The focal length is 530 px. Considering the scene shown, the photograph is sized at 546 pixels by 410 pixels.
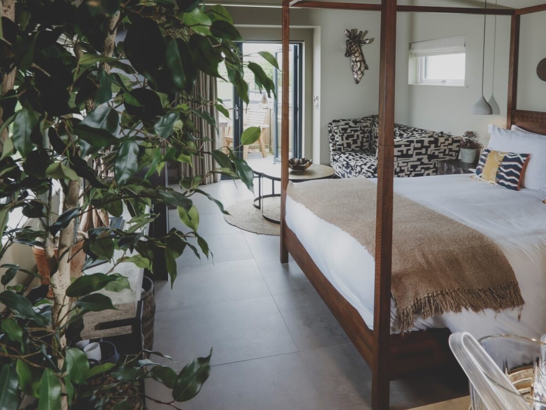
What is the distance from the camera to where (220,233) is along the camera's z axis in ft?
17.3

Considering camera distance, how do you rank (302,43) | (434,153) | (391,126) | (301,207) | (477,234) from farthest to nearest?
(302,43)
(434,153)
(301,207)
(477,234)
(391,126)

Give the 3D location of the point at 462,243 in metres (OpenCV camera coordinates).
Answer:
(0.92, 0.18, 2.50)

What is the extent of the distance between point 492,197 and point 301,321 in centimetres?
157

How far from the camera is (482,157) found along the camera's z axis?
4243mm

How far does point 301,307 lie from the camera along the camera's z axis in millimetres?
3508

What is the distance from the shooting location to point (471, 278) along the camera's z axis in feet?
7.68

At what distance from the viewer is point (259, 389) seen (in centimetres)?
260

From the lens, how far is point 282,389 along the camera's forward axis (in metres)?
2.60

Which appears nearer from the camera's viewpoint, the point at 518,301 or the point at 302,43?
the point at 518,301

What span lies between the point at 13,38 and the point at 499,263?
2211 mm

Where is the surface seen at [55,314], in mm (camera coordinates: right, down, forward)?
(-414, 209, 1033)

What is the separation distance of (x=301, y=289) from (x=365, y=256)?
1349mm

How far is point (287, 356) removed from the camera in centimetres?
291

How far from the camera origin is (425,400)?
2442 millimetres

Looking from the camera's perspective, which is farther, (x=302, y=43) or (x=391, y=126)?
(x=302, y=43)

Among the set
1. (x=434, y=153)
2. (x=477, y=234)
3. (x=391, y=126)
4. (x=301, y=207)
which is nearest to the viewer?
(x=391, y=126)

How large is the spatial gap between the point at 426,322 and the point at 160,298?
79.8 inches

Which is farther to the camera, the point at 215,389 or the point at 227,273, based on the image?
the point at 227,273

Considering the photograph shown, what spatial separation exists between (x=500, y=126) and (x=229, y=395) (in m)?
3.94

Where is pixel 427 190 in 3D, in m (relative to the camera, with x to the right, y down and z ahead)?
(1.15, -0.11, 3.85)

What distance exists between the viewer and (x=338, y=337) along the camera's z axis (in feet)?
10.2

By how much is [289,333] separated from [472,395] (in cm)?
248
